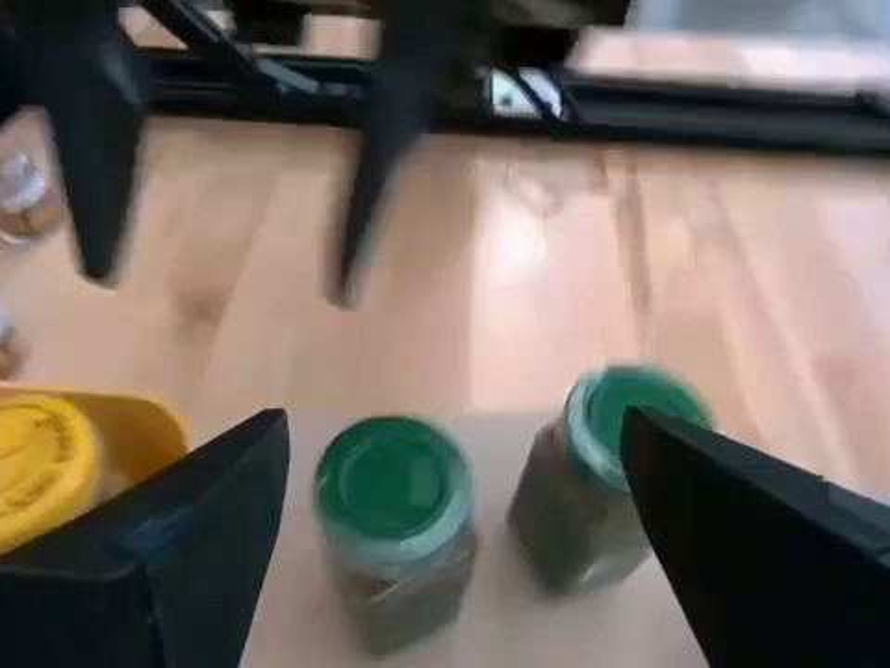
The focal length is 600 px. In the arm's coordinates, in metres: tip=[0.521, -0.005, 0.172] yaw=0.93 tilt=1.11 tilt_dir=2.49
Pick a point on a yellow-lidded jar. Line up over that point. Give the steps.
Yellow-lidded jar: at (0, 474)
Where the gripper would land: below the image
Gap right in the image ≈ -0.124 m
Gap up in the image ≈ 0.026 m
Image right, in the arm's axes = (cos(yaw), sin(yaw)) = (cos(0.93), sin(0.93)) = (0.598, 0.802)
Image up, in the arm's axes = (-sin(yaw), cos(yaw)) = (-0.802, 0.598)
Move = gap right × image right + gap up × image up = -0.124 × (0.598, 0.802) + 0.026 × (-0.802, 0.598) = (-0.095, -0.084) m
Target = tip + move = (0.521, -0.005) + (-0.095, -0.084) = (0.426, -0.089) m
Distance to move = √((-0.095)² + (-0.084)²) = 0.127 m
Lined up before moving (within 0.02 m)? 0.127 ≥ 0.02, so no
